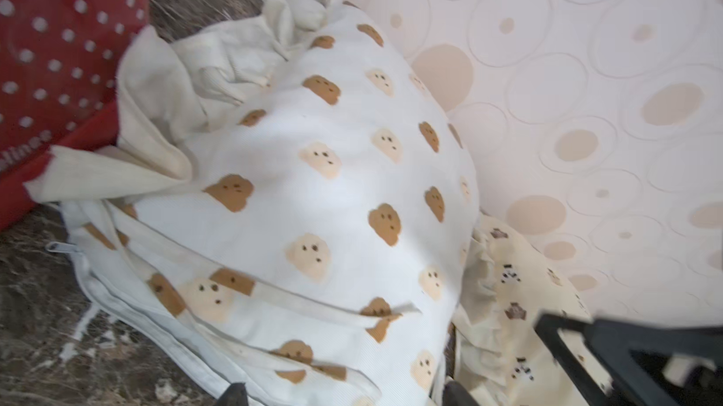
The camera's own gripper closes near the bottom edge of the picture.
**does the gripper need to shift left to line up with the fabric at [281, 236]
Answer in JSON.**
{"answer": true}

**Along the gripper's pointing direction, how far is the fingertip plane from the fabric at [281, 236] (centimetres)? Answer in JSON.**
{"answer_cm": 14.8}

